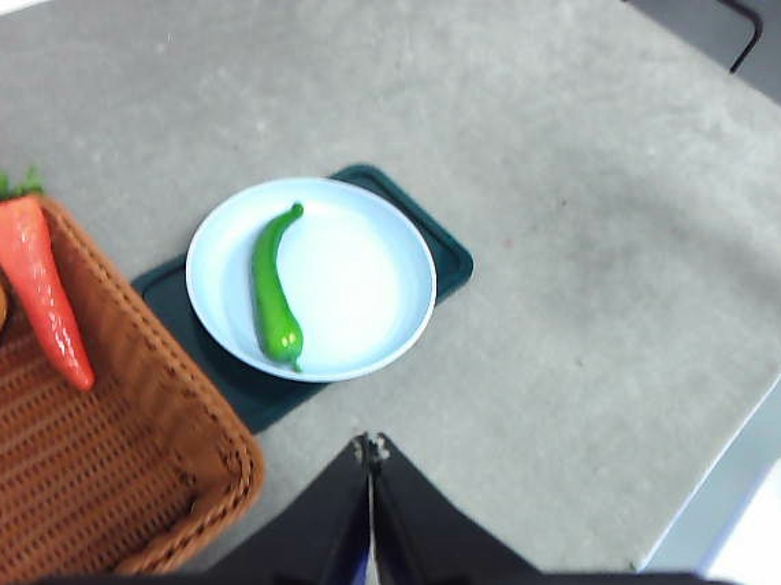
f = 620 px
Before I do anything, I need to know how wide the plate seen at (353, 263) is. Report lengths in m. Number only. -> 0.204
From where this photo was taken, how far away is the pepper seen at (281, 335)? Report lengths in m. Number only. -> 0.471
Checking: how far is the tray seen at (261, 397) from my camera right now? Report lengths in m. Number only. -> 0.465
